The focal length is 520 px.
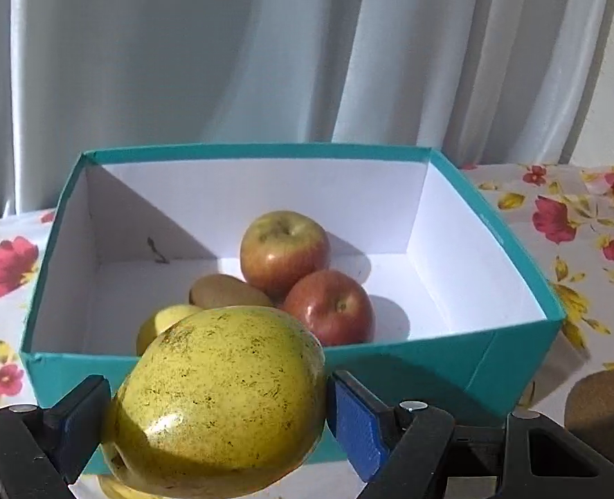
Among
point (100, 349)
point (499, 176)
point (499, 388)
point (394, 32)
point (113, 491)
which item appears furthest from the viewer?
point (499, 176)

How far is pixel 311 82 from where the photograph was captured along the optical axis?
51.7cm

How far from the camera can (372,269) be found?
45.5 cm

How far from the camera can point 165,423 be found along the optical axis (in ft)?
0.36

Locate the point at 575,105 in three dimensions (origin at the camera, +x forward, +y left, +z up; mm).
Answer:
(640, -385, 198)

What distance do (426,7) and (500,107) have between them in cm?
22.2

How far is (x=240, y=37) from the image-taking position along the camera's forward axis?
1.531 ft

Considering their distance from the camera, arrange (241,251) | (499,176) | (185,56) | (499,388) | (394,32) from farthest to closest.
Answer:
1. (499,176)
2. (394,32)
3. (185,56)
4. (241,251)
5. (499,388)

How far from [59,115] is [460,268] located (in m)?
0.36

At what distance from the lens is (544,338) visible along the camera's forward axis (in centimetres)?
26.5

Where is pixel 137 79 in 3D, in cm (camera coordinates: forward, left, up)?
(43.9, 15.1, 15.8)

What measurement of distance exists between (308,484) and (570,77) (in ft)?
2.06

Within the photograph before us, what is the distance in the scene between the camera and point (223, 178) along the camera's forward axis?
0.39 metres

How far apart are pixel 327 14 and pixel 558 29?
0.37 metres

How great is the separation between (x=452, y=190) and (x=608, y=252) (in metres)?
0.28

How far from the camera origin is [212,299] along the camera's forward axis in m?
0.35

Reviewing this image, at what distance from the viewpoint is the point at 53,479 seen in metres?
0.07

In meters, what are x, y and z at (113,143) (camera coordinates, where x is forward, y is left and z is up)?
(0.464, 0.183, 0.103)

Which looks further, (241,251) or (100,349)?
(241,251)

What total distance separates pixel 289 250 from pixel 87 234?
0.512 ft

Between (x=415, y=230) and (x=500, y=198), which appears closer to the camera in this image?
(x=415, y=230)

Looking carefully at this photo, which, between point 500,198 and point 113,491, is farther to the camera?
point 500,198

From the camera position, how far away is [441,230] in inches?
16.28
